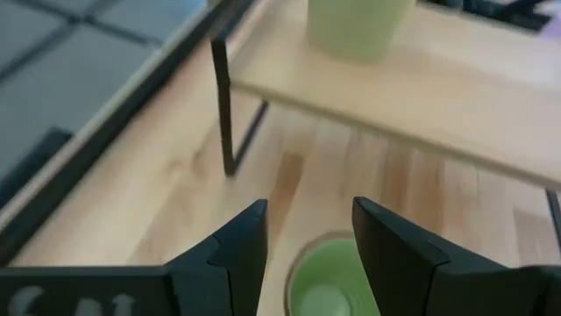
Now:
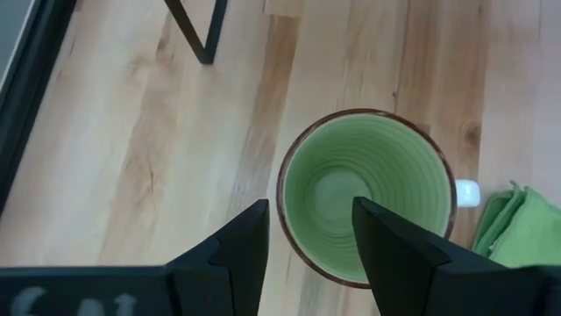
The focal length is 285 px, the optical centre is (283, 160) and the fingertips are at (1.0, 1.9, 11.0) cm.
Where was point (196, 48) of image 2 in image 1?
[227, 160]
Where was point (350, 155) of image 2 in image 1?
[338, 274]
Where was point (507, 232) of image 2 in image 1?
out of view
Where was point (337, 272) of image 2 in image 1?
out of view
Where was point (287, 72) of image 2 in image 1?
[292, 195]
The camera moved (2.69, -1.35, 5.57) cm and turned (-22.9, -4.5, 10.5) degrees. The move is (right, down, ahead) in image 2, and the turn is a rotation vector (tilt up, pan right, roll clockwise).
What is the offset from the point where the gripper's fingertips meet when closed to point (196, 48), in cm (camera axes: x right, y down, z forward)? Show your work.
Same point in image 1: (227, 160)
Lens distortion: small
Without the rotation = (227, 160) rotated by (22.9, 4.5, -10.5) degrees = (237, 50)
Disparity in x = 237 − 196 = 41 px
Pixels from centre = 237 − 283 = -46 px
Depth = (focal length × move right − pixels from centre × move ahead) / disparity = (285 × 2.69 − (-46) × 5.57) / 41 = (766.65 − (-256.22)) / 41 = 1022.87 / 41 = 24.9 cm
Right of the camera = (x − centre x) × depth / focal length = (196 − 283) × 24.9 / 285 = -7.6 cm
Down from the camera = (y − centre y) × depth / focal length = (48 − 160) × 24.9 / 285 = -9.8 cm
Offset = (right, down, depth) − fingertips = (-7.6, -9.8, 24.9) − (1.0, 1.9, 11.0) = (-8.6, -11.7, 13.9) cm
Would closing now pinch that exact spot? no
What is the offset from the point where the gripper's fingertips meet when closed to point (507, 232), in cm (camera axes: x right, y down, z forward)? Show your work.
Same point in image 1: out of view, so can't triangulate
Depth ≈ 22.4 cm
Right of the camera ≈ 17.9 cm
Down from the camera ≈ 5.7 cm
Offset = (right, down, depth) − fingertips = (17.9, 5.7, 22.4) − (1.0, 1.9, 11.0) = (16.9, 3.8, 11.4) cm
Would closing now pinch that exact spot? no
